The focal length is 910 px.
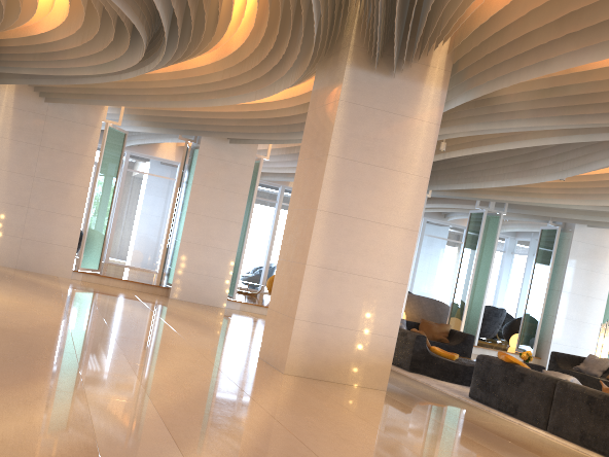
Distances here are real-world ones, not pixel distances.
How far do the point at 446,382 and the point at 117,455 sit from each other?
8.64 meters

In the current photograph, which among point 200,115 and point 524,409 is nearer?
point 524,409

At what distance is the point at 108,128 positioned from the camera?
19303 millimetres

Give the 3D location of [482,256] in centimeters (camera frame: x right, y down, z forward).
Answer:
(430, 69, 2220)

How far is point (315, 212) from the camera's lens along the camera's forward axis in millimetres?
10264

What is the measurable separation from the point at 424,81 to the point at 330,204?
1788 millimetres

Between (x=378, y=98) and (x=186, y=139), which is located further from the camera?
(x=186, y=139)

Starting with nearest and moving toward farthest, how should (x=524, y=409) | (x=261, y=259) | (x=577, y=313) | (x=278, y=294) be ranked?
1. (x=524, y=409)
2. (x=278, y=294)
3. (x=577, y=313)
4. (x=261, y=259)

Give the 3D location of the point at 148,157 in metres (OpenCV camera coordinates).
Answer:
(-4.58, -2.06, 26.74)

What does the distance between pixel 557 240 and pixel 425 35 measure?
43.4 feet

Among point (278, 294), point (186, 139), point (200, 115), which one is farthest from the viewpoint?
point (186, 139)

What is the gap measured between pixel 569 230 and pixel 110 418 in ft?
59.4

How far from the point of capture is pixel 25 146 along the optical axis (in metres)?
18.8

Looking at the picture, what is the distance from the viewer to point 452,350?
685 inches

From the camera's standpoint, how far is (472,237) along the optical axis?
2216 centimetres

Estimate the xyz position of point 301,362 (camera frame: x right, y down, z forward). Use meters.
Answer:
(-0.03, 1.51, 10.20)

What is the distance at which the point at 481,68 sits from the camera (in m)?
10.0

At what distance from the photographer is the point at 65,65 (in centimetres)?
1457

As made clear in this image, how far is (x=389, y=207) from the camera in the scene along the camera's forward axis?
1046cm

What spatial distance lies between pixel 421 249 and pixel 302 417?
2211 centimetres

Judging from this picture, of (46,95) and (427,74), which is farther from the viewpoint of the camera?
(46,95)

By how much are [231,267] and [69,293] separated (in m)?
5.17

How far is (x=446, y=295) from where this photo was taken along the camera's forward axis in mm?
29520
